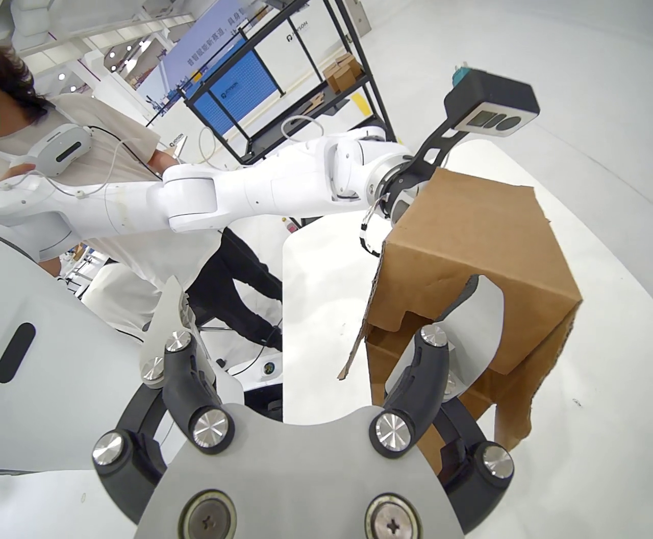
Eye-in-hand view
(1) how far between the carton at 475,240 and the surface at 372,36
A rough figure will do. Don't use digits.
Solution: four hundred fifty-three centimetres
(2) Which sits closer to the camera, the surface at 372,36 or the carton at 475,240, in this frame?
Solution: the carton at 475,240
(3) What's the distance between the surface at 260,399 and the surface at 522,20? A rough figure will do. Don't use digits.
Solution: three hundred fifteen centimetres
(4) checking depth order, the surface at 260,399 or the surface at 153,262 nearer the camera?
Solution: the surface at 153,262
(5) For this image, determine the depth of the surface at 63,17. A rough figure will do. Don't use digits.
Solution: three hundred twenty-four centimetres
